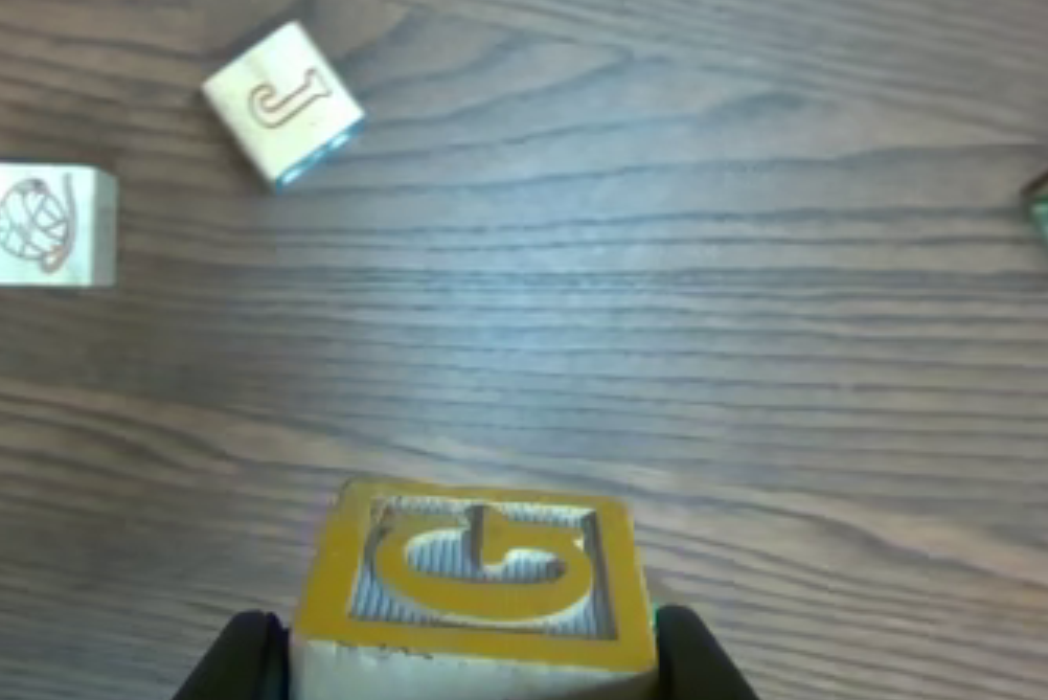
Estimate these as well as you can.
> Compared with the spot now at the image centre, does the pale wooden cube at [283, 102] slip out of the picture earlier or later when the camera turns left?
Later
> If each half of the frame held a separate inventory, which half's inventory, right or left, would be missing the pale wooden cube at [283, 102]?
Right
